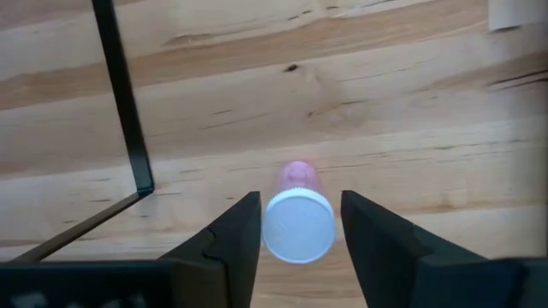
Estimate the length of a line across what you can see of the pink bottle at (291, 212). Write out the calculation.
Actual size ≈ 2.2 cm
Opposite edges: (265, 212), (333, 212)
Apparent size = 333 − 265 = 68 px
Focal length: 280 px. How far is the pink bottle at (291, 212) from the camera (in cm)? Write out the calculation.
Distance = focal length × actual size ÷ apparent size = 280 × 2.2 ÷ 68 = 9.1 cm
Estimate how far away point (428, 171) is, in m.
0.151
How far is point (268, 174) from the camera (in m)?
0.162
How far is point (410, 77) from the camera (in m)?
0.144
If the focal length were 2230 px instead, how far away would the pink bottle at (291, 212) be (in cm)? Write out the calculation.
Distance = focal length × actual size ÷ apparent size = 2230 × 2.2 ÷ 68 = 72.1 cm
